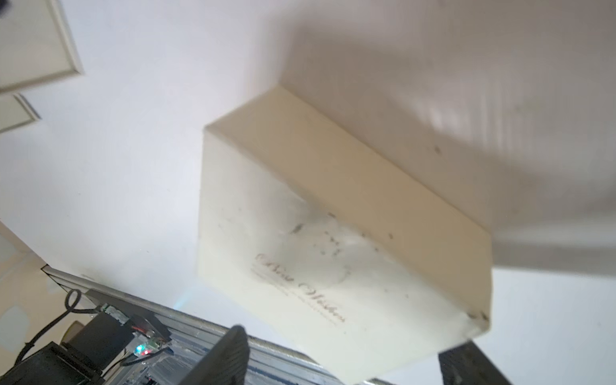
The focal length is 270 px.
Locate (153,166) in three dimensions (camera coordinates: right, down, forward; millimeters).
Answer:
(-88, -14, 164)

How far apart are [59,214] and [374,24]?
1.155 feet

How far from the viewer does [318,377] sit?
0.774ft

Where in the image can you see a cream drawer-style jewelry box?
(322,244)

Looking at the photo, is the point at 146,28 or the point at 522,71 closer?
the point at 522,71

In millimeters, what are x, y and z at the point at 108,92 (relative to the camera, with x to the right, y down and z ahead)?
(-98, -46, 144)

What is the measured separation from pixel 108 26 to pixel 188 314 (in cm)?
28.5

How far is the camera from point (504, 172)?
75 millimetres

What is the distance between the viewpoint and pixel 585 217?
0.07 meters

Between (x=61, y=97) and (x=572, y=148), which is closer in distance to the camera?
(x=572, y=148)

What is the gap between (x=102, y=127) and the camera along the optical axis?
0.16 meters

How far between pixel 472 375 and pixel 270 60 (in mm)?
109

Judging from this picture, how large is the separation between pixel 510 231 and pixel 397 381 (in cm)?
14.9

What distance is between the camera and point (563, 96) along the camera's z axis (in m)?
0.06

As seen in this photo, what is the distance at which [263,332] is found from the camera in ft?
0.78

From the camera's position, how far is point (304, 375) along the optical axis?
0.24 metres

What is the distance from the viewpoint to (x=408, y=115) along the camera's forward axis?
0.262 feet

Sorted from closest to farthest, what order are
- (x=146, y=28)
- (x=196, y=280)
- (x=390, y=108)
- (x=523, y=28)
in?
(x=523, y=28) → (x=390, y=108) → (x=146, y=28) → (x=196, y=280)
